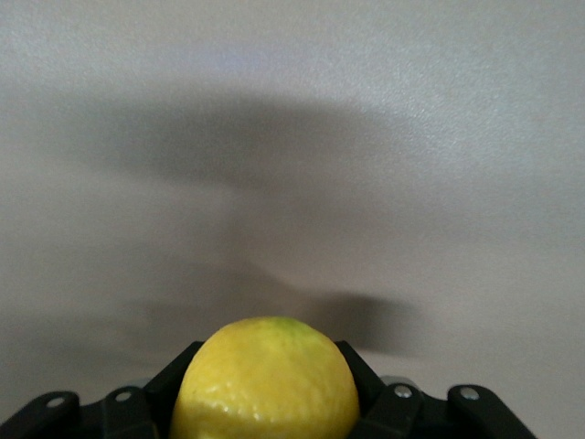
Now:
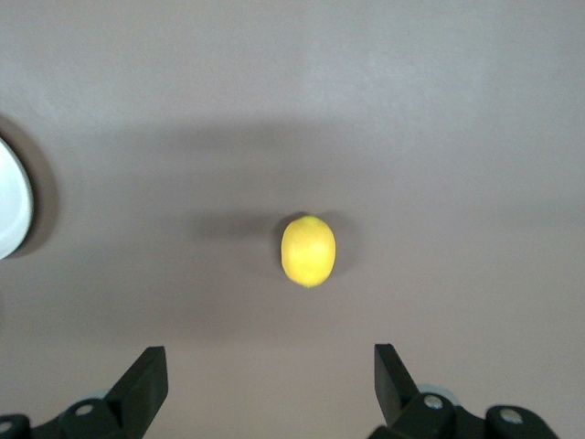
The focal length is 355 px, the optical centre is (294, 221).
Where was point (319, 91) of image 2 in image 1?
out of view
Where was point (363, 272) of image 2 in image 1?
hidden
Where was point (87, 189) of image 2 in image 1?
out of view
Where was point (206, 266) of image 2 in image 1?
[24, 326]
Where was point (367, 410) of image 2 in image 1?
out of view
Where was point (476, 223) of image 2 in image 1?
out of view
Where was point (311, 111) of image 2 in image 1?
out of view
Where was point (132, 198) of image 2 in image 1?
out of view
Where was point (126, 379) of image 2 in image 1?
on the gripper
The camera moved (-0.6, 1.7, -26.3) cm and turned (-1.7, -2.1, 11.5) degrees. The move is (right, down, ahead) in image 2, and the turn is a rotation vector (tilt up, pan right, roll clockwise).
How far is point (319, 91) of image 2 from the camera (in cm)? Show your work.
Same point in image 1: out of view, so can't triangulate
Estimated depth ≈ 38.1 cm
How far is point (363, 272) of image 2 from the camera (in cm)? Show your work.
Same point in image 1: hidden, so can't triangulate
Estimated depth ≈ 43.8 cm
